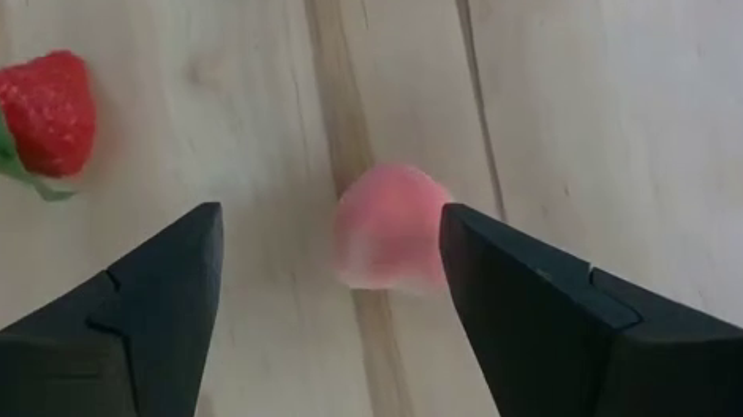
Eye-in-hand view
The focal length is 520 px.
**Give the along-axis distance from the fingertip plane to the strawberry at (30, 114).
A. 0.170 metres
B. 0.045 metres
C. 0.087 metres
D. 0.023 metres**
D

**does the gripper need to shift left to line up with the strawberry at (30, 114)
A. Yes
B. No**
A

